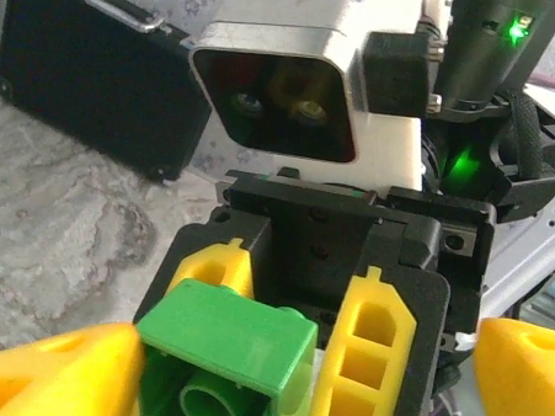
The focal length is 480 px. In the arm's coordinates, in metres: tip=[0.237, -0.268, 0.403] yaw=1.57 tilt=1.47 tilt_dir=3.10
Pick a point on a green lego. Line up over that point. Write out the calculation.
Green lego: pixel (223, 411)
Where the gripper would land: (300, 348)
Gap right in the picture ≈ -0.007 m
Gap up in the picture ≈ -0.002 m
Picture right, in the arm's axes = (cos(yaw), sin(yaw)) = (cos(1.57), sin(1.57)) = (0.001, 1.000)
Picture up, in the arm's axes = (-sin(yaw), cos(yaw)) = (-1.000, 0.001)
Move = gap right × picture right + gap up × picture up = -0.007 × (0.001, 1.000) + (-0.002) × (-1.000, 0.001) = (0.002, -0.007) m
New position = tip + move = (0.237, -0.268) + (0.002, -0.007) = (0.239, -0.275) m
Length of the move = √(0.002² + (-0.007)²) = 0.007 m
Lined up already (within 0.02 m)? 0.007 < 0.02, so yes
